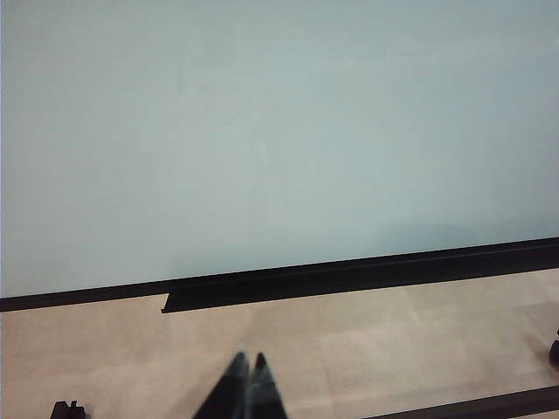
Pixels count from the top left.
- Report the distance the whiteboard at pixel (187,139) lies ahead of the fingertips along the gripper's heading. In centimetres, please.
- About 21.5 cm.
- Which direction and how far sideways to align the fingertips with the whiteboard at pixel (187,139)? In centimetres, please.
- Roughly 6.6 cm to the left for the whiteboard at pixel (187,139).
